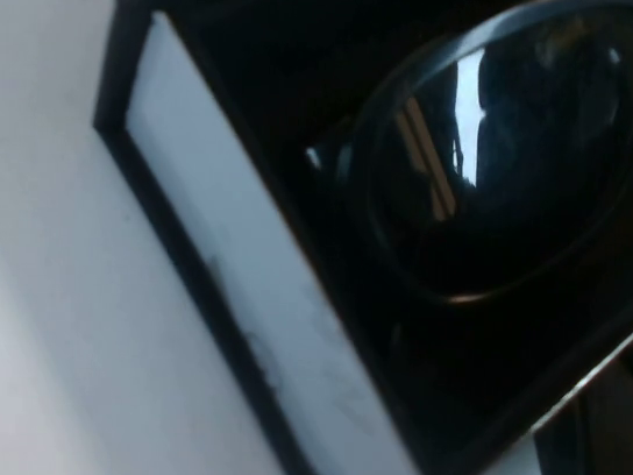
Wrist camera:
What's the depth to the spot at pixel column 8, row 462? 10.2 centimetres
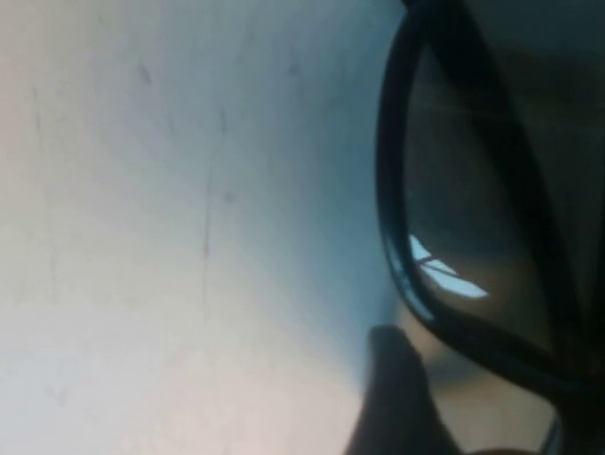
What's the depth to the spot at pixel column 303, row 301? 13.0 centimetres
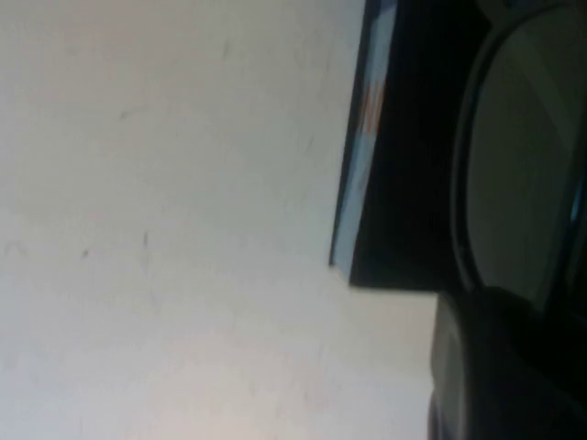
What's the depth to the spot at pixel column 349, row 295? 25.9 centimetres
